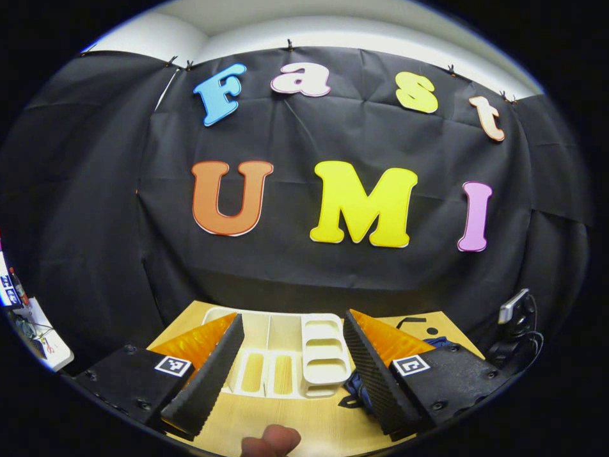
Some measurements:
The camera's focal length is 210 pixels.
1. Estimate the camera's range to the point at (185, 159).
617 millimetres
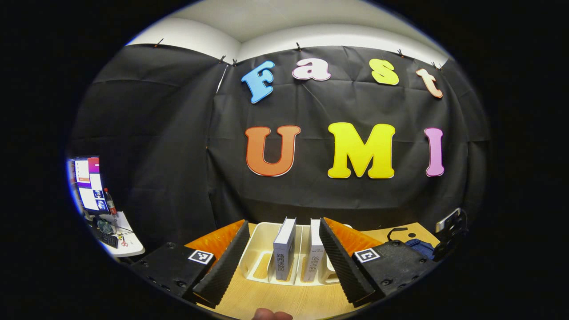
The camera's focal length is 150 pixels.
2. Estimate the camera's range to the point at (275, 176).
683 millimetres
